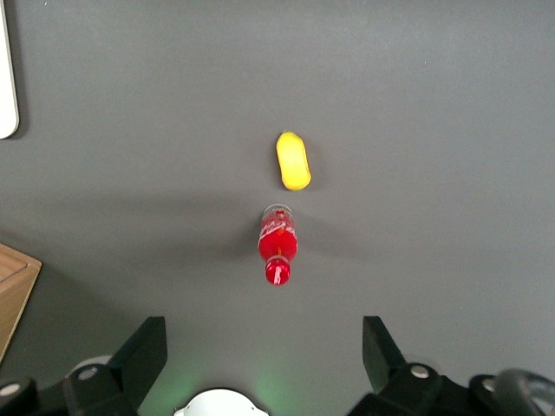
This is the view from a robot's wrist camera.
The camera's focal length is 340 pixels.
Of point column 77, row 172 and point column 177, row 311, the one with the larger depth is point column 177, row 311.
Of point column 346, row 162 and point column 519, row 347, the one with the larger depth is point column 519, row 347.
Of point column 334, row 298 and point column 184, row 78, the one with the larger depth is point column 334, row 298.
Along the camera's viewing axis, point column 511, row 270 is 58.1 cm out.
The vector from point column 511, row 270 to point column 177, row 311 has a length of 59.1 cm.
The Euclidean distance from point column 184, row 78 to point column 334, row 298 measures 43.0 cm.
